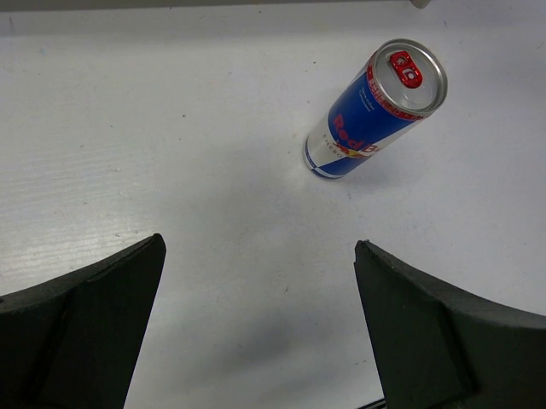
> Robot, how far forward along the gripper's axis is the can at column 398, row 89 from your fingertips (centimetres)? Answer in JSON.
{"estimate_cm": 10.1}
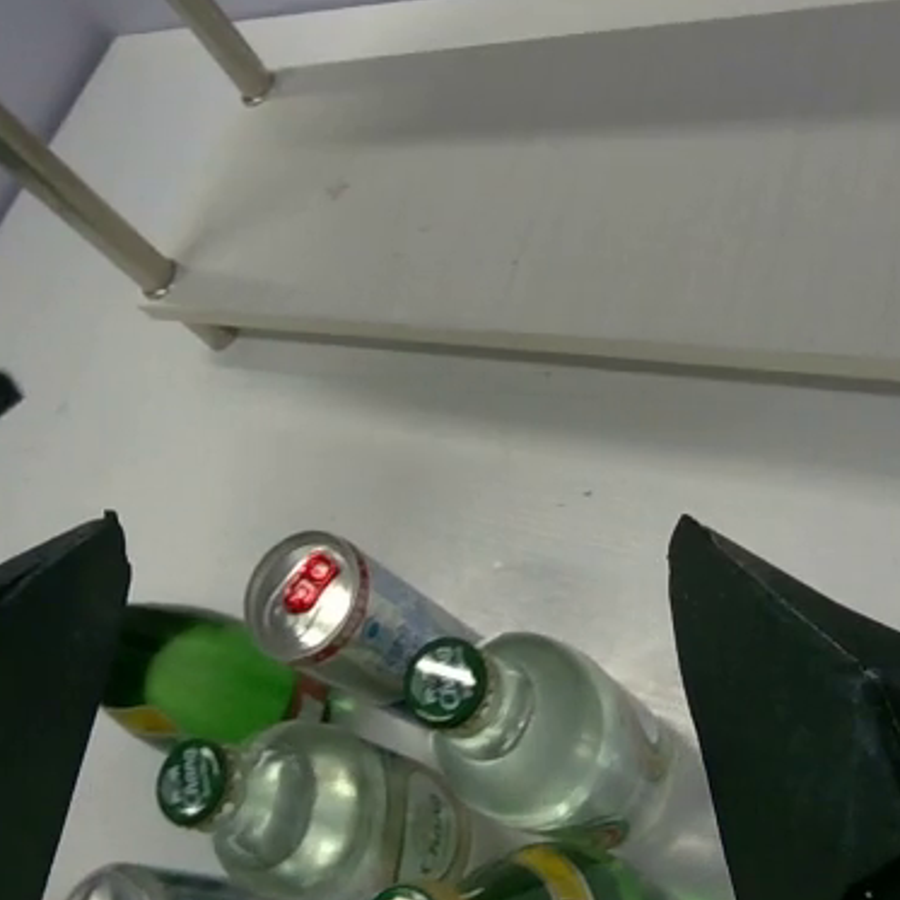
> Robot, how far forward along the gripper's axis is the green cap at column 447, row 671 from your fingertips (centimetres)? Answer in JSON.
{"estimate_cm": 4.1}
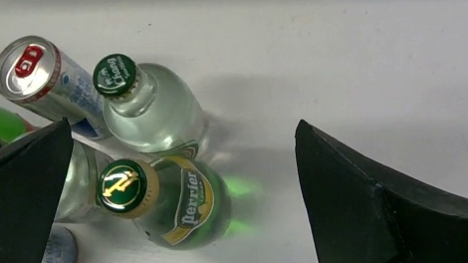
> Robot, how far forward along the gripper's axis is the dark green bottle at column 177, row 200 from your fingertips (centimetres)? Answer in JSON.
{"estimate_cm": 1.0}
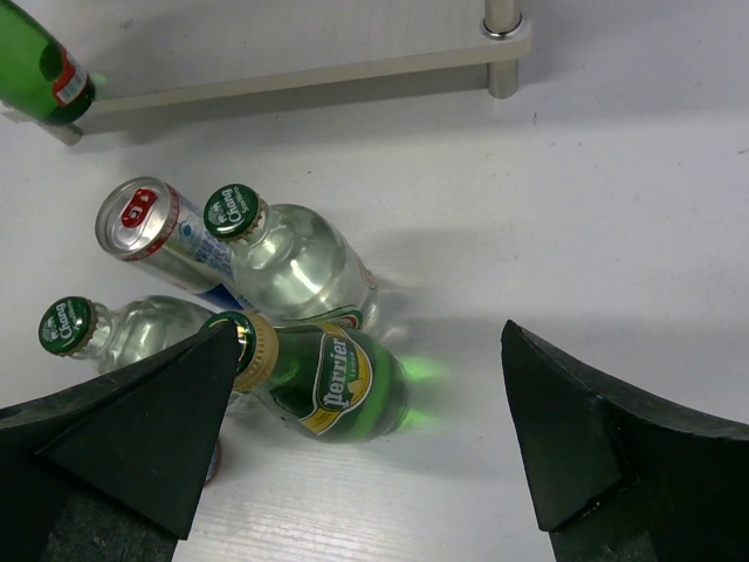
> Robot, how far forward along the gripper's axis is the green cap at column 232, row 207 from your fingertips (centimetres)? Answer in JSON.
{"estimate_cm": 7.1}
